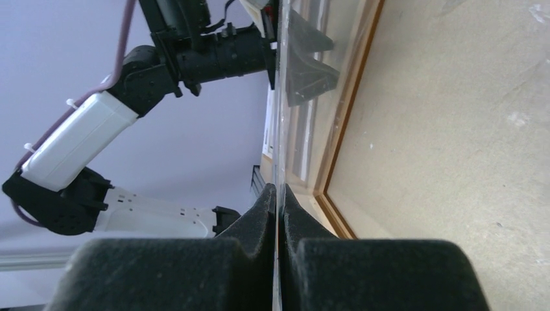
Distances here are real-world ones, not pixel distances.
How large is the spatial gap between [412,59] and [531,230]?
0.17 metres

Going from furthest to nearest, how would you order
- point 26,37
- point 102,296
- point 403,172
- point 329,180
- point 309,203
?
point 26,37 → point 309,203 → point 329,180 → point 403,172 → point 102,296

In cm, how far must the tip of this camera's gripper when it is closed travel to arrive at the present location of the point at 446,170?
15.3

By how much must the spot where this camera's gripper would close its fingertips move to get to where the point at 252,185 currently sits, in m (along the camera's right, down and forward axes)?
(-0.085, 0.064, 0.733)

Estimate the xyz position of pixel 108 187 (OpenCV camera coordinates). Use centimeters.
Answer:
(-28.7, 4.5, 46.7)

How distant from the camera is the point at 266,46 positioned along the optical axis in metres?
0.32

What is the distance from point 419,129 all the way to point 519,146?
84 mm

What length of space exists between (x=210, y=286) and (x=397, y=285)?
21 mm

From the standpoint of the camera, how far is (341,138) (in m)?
0.38

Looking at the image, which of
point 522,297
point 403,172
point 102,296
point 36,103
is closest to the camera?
point 102,296

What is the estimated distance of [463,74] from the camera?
0.21 meters

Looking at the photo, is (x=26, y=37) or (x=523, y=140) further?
(x=26, y=37)

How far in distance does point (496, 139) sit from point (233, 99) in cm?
65.9

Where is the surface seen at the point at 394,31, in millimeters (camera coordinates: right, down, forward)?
(117, -133, 289)

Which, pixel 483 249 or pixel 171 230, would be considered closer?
pixel 483 249

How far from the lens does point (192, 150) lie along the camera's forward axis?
2.607 ft

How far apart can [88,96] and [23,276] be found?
2.561ft

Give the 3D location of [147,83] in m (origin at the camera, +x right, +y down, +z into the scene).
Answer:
(-0.157, -0.091, 0.331)

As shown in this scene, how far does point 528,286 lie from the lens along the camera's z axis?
0.17m

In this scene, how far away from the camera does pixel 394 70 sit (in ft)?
0.94

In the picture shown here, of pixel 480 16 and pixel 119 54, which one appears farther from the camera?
pixel 119 54

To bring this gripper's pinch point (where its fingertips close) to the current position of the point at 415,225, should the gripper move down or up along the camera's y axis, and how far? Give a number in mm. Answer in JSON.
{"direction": "down", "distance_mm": 44}

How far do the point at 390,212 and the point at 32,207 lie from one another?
0.47m

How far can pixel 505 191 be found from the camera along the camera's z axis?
18.0 centimetres

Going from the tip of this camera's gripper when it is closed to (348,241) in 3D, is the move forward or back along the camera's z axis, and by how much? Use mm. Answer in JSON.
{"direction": "back", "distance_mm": 116}

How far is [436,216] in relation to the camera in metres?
0.23

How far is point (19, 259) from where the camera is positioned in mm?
765
